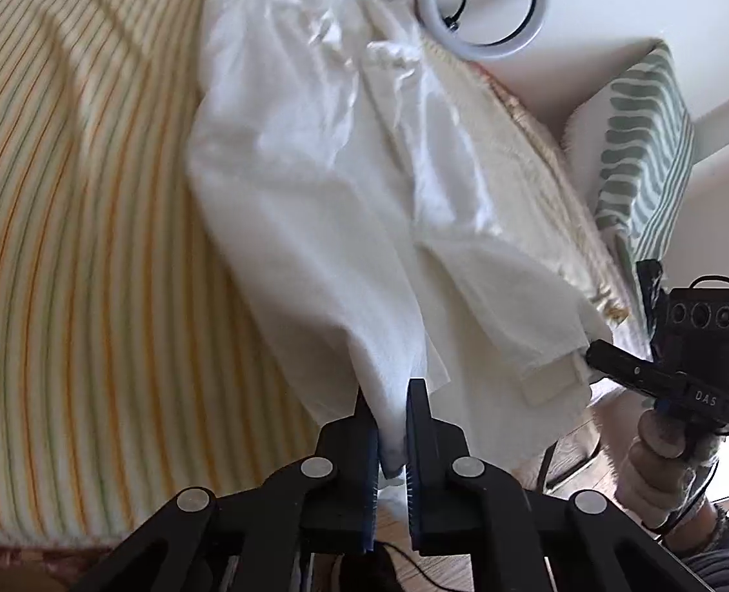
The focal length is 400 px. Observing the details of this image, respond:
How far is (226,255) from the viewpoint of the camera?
151 mm

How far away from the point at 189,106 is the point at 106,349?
0.14 meters

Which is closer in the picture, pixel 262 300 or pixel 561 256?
pixel 262 300

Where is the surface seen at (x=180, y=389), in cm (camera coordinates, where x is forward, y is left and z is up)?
(13.7, 7.0, -3.6)

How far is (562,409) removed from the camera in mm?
215

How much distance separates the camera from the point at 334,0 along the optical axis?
1.112 feet

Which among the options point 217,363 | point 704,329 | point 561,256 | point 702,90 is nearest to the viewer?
point 217,363

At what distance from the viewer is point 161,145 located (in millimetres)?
168

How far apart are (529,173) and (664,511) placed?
0.44 meters

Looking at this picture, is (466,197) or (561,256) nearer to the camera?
(466,197)

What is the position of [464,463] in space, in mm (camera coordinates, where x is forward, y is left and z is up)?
(80, -22, -37)

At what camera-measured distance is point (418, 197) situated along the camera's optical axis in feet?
0.89

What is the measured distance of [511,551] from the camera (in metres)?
0.05

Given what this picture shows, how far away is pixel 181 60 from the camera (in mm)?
194

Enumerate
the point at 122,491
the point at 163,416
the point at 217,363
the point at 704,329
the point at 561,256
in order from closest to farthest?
1. the point at 122,491
2. the point at 163,416
3. the point at 217,363
4. the point at 704,329
5. the point at 561,256

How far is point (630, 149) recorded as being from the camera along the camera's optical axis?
0.69 metres

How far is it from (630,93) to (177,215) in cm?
95.6

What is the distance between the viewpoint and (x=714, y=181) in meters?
1.06

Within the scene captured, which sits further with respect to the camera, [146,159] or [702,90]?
[702,90]

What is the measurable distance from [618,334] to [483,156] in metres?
0.36

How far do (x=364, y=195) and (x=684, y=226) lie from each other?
160.0cm

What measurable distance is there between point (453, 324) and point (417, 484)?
0.16m

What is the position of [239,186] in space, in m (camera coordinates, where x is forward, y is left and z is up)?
(0.156, 0.053, 0.046)
